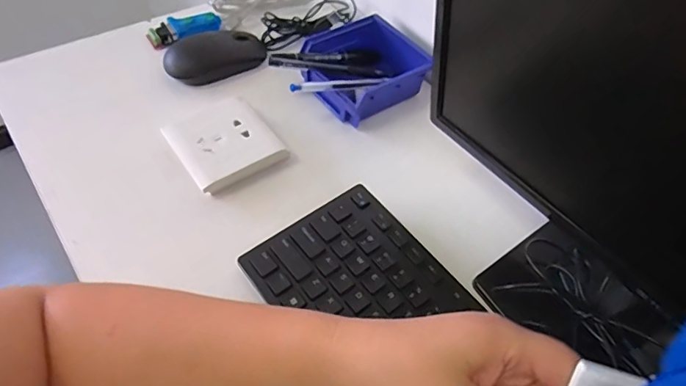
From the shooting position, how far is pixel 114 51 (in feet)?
1.793

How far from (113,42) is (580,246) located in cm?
52.6

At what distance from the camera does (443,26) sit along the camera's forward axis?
32.6cm

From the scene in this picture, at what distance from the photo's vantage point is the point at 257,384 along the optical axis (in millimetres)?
273

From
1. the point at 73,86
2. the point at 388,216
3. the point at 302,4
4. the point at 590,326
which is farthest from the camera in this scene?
the point at 302,4

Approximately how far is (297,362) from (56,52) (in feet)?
1.551

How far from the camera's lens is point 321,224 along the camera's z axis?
40.6cm

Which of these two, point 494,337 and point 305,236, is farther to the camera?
point 305,236

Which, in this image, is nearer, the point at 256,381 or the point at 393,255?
the point at 256,381

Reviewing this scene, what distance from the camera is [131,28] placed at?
1.888 ft

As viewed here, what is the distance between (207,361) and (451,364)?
0.447 ft

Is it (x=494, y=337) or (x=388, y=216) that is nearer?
(x=494, y=337)

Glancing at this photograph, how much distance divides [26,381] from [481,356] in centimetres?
25.4

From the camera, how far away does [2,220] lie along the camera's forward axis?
1.487 meters

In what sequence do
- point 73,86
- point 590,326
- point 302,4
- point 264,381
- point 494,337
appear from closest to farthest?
point 494,337 < point 264,381 < point 590,326 < point 73,86 < point 302,4

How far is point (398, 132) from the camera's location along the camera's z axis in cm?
51.2

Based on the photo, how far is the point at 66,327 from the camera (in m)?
0.291

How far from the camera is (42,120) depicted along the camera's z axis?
19.05 inches

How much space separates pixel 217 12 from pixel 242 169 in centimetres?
26.5

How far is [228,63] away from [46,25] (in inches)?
32.43

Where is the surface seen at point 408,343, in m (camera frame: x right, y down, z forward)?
(0.031, 0.073, 0.239)

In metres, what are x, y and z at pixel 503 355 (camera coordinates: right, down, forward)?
(0.076, 0.077, 0.232)

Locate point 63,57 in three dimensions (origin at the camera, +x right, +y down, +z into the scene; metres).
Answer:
(-0.301, -0.146, 0.532)
